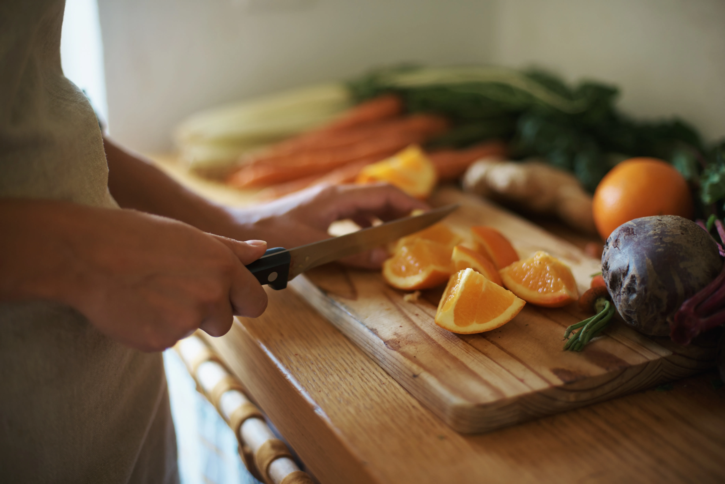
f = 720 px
* **the ginger root camera range:** 674 millimeters
* **depth at the orange wedge at (475, 304):** 462 millimeters
* **the kitchen knife range from camera:** 510 millimeters
* **nearer the camera, the whole orange or pixel (249, 76):** the whole orange
* **the beetroot vs pixel (229, 81) farther:** pixel (229, 81)
* **the beetroot at (657, 269) ↔ the kitchen knife at (336, 247) distance:** 210 millimeters
* **real distance the orange wedge at (475, 304) to the ginger root at (532, 189):** 245 millimeters
